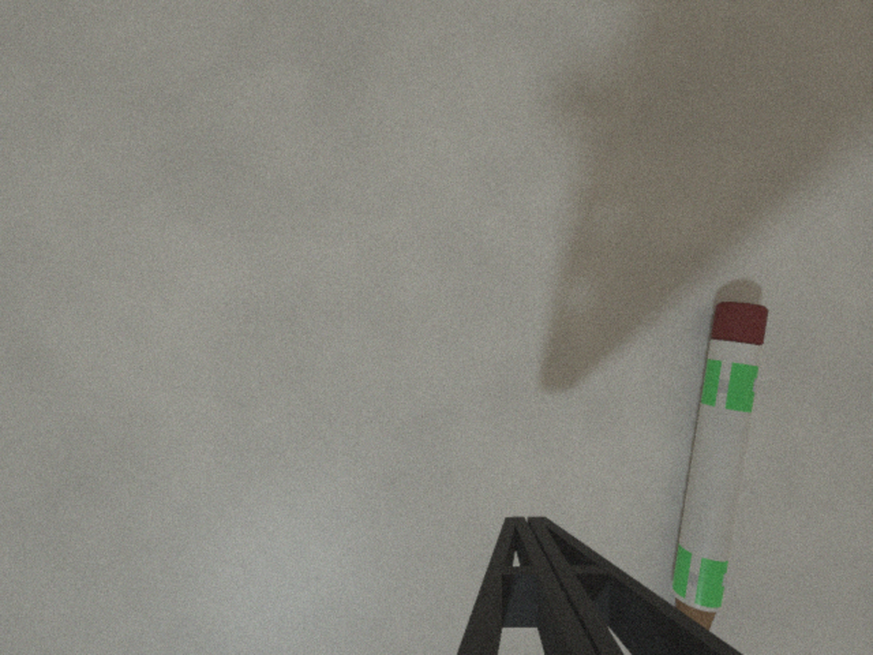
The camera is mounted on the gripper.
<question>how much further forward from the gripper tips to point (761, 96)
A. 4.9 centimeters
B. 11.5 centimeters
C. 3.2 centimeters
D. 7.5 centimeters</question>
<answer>A.</answer>
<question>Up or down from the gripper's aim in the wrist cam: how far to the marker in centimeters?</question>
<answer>0.7 centimeters up.</answer>
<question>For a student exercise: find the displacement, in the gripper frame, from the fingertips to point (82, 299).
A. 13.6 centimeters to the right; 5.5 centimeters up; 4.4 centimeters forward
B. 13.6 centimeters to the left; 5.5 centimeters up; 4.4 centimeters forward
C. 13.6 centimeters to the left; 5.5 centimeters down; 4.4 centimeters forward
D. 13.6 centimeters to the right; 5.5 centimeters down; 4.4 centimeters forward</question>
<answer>B.</answer>
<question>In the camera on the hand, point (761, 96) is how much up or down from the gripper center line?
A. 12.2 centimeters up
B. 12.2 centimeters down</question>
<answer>A.</answer>
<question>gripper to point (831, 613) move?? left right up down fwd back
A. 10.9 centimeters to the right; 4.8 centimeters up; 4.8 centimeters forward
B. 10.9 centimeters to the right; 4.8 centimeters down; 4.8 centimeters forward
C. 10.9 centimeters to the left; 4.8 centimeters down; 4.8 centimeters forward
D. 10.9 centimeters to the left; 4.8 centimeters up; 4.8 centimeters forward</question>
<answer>B.</answer>
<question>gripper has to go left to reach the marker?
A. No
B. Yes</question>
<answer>A.</answer>
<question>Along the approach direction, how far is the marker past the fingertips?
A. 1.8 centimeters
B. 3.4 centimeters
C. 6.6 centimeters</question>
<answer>B.</answer>
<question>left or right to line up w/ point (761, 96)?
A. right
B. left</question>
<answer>A.</answer>
